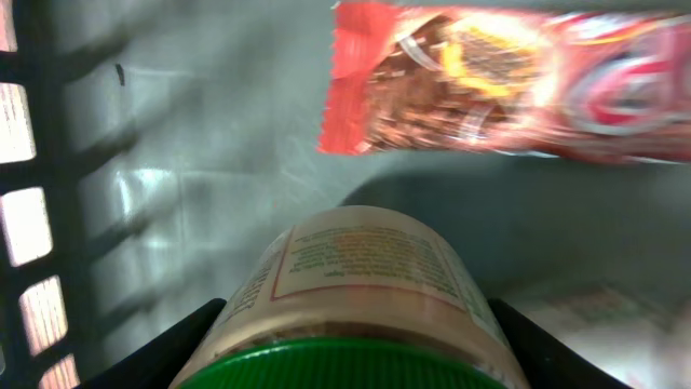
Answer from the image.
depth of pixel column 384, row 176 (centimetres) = 13.5
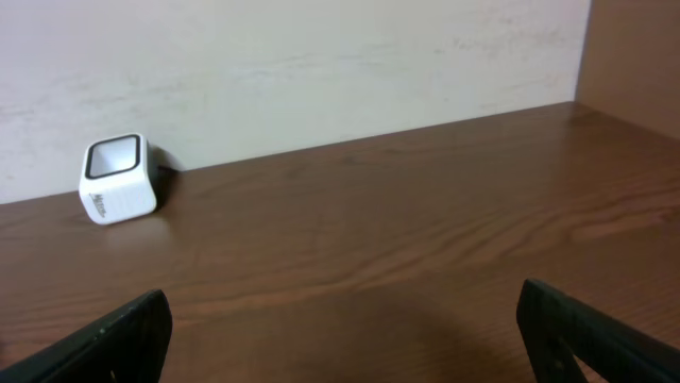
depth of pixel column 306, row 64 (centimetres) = 52.8
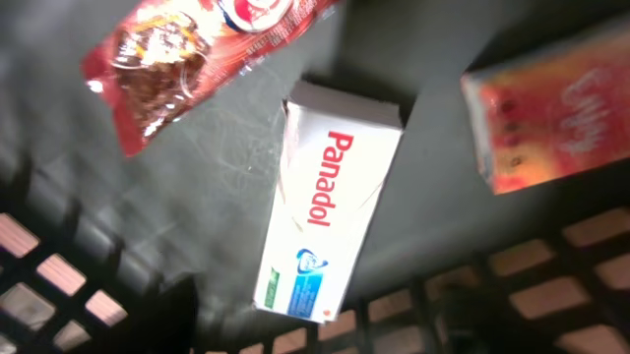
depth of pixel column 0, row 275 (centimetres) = 17.1
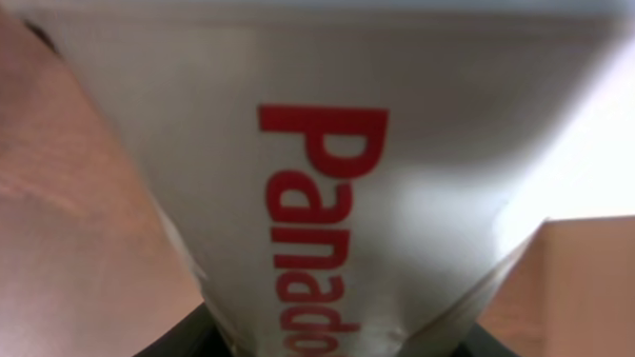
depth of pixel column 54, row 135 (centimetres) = 38.7
